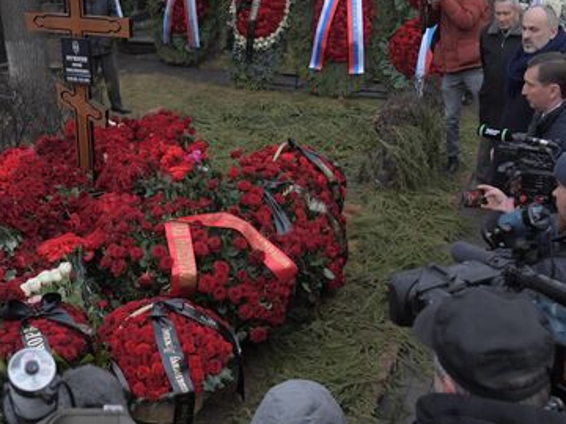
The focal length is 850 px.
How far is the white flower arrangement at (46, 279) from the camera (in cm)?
402.3
